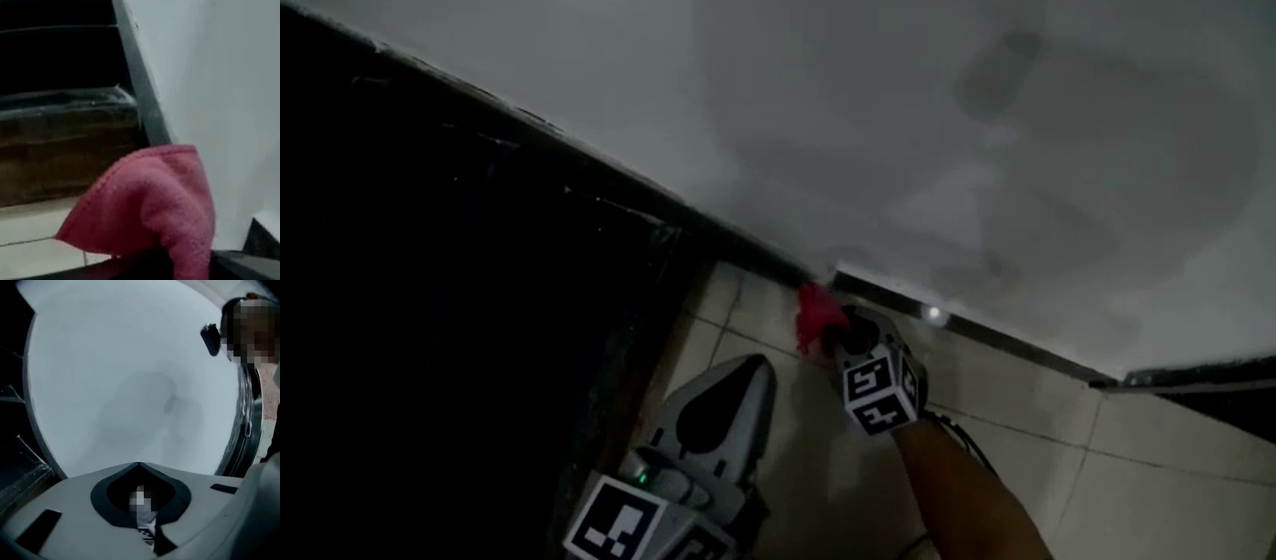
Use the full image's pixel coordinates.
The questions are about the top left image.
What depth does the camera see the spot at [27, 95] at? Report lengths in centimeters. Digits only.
48

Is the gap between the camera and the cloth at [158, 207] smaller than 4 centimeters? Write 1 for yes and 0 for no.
0

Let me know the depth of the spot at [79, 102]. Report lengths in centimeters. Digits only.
32

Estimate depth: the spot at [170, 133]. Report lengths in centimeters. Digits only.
28

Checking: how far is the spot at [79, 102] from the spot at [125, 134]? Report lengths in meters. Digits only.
0.09

